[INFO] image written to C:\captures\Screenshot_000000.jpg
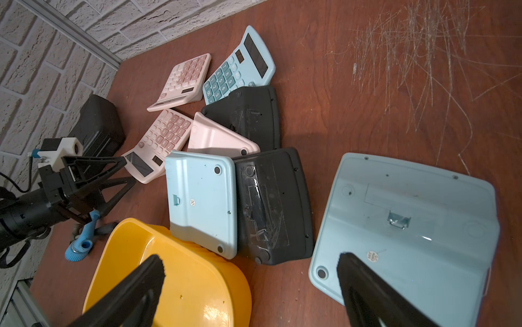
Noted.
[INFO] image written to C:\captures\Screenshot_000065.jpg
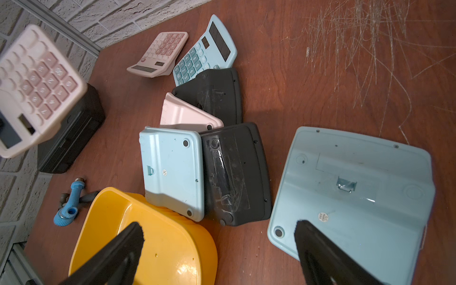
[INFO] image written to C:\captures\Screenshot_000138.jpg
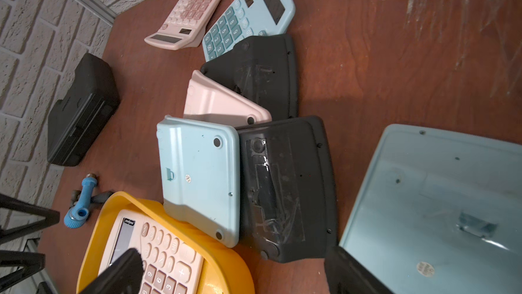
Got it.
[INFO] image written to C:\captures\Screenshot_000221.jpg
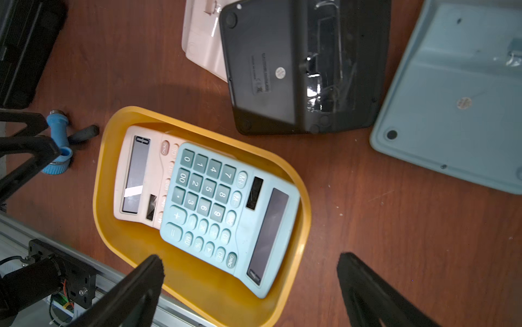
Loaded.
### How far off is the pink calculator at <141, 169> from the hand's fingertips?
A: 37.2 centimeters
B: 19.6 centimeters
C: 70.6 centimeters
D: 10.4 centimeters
B

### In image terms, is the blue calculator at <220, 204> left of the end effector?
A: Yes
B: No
A

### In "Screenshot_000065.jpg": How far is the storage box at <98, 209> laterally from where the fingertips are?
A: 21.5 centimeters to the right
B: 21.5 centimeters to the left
B

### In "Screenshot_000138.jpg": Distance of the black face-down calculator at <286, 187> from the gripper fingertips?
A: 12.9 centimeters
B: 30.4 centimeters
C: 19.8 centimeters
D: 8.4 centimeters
D

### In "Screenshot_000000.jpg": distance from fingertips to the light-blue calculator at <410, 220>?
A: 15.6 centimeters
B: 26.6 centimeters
A

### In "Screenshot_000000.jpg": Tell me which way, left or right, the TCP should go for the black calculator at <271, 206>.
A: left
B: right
B

